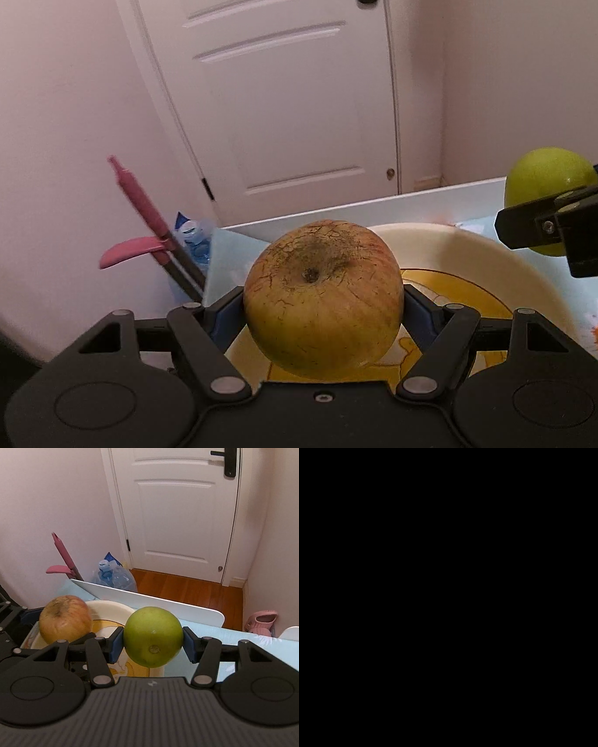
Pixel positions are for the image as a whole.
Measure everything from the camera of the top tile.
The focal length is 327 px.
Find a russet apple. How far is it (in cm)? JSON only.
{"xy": [323, 300], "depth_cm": 11.3}
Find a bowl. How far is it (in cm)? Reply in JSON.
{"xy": [481, 251], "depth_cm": 19.4}
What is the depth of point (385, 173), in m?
1.294
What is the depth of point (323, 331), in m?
0.109
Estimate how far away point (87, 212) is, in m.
0.615
